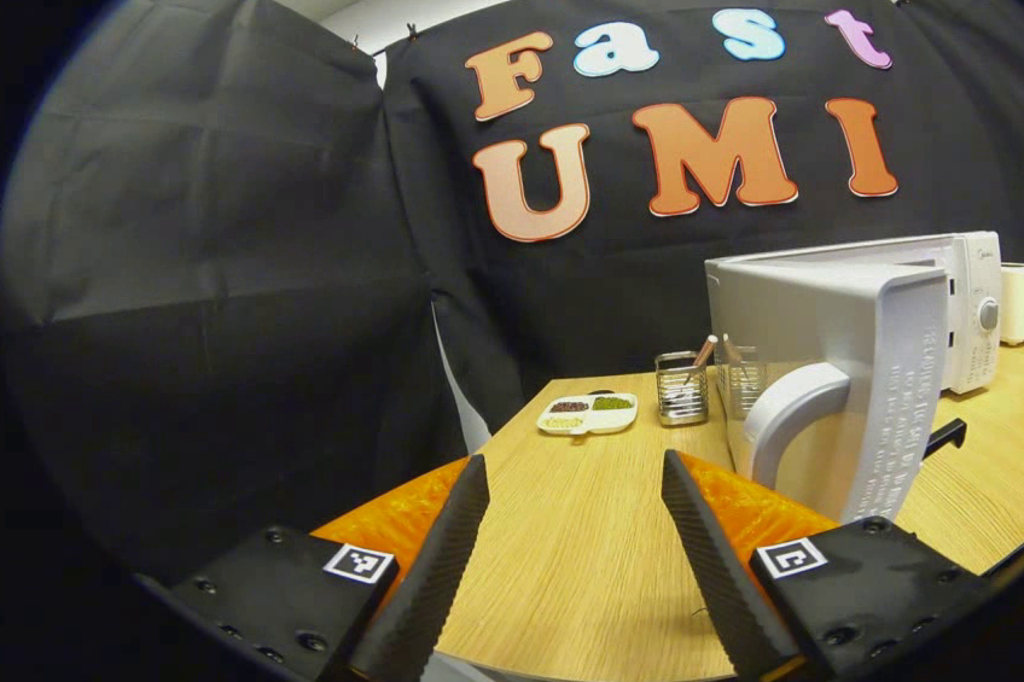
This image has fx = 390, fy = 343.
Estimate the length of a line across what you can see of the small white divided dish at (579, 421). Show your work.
Actual span ≈ 16.4 cm
Edges: (537, 418), (637, 410)
Span in pixels = √((637 − 537)² + (418 − 410)²) = 100 px
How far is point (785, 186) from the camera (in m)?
0.78
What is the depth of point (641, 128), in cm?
84.2
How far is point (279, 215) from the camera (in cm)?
60.2
